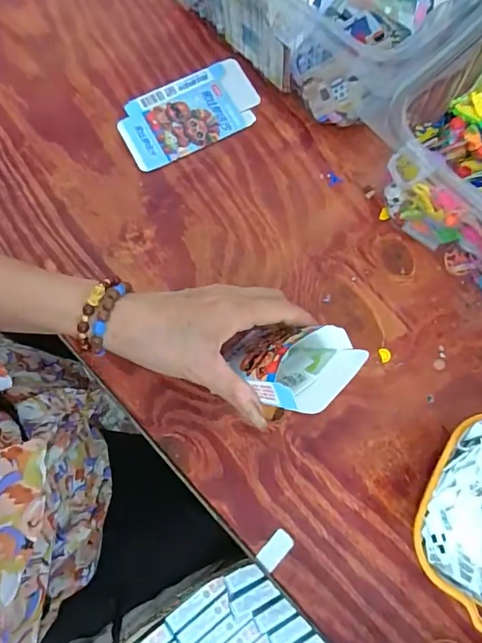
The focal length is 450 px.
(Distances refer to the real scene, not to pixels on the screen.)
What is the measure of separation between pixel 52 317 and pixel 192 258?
0.16 m

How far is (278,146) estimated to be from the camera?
472 mm

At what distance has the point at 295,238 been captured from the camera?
447 mm

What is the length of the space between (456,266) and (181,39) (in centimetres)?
38.5

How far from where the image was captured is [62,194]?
455mm

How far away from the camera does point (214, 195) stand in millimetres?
461

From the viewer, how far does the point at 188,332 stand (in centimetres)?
31.0

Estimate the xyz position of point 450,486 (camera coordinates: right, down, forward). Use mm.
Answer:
(159, 125, 345)

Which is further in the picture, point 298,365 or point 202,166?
point 202,166

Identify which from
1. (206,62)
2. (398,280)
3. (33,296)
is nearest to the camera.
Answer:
(33,296)

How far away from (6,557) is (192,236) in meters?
0.30

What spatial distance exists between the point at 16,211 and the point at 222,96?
242 millimetres

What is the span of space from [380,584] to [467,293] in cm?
27.2

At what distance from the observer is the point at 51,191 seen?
45.2 centimetres

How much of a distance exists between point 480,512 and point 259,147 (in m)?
0.39

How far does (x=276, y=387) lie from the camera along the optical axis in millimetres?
297

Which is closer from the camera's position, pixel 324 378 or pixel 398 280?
pixel 324 378

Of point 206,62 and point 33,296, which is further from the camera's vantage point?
point 206,62

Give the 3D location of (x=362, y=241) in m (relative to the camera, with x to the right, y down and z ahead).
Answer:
(0.120, -0.079, 0.447)

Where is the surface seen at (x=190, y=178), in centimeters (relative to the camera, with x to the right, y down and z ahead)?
(-5.2, -14.7, 46.9)

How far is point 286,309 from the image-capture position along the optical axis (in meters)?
0.33

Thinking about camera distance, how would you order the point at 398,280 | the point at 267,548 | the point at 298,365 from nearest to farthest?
the point at 298,365, the point at 267,548, the point at 398,280

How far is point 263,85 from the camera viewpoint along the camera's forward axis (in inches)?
19.36
